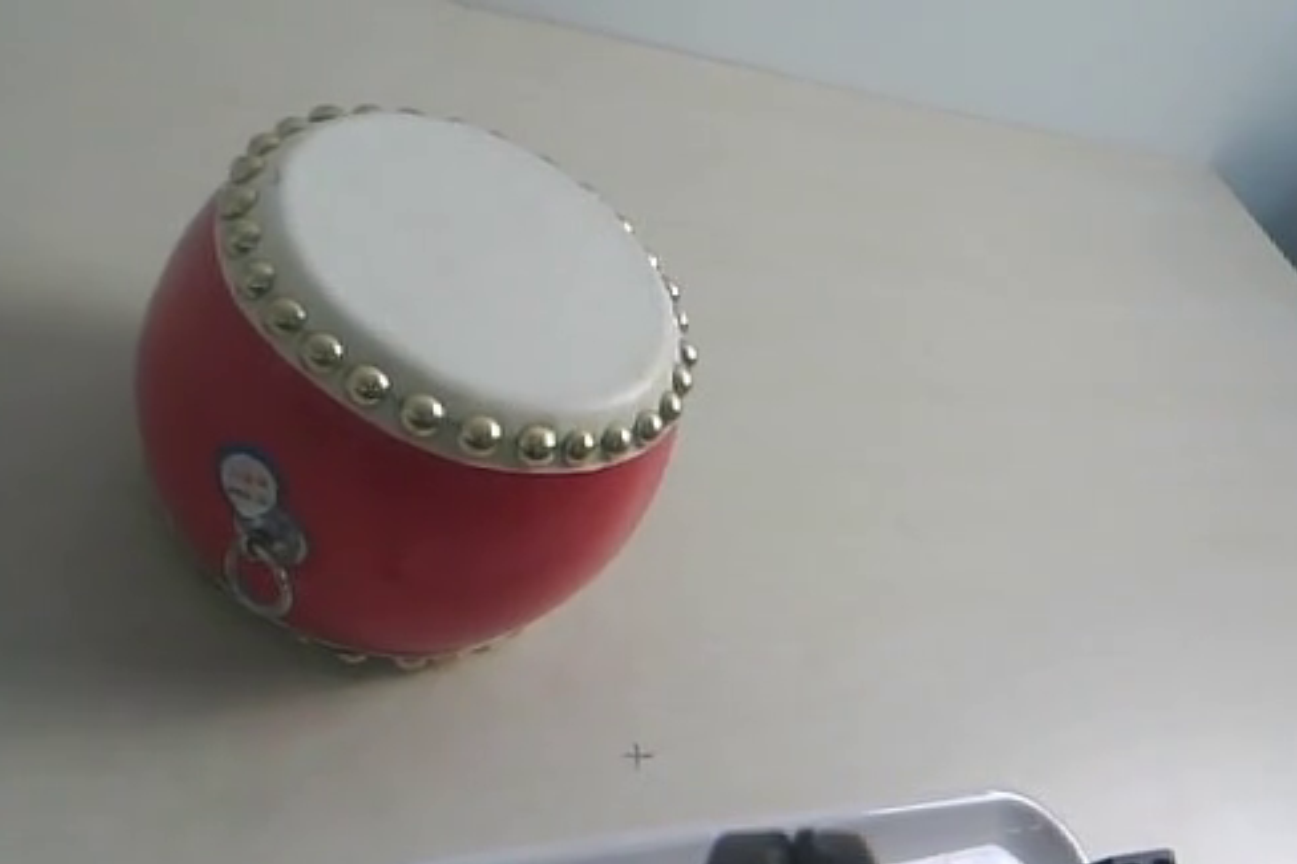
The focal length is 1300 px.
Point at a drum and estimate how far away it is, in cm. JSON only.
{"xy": [418, 357], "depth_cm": 29.7}
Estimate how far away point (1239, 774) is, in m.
0.55
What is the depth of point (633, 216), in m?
0.58
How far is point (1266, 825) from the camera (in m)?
0.54
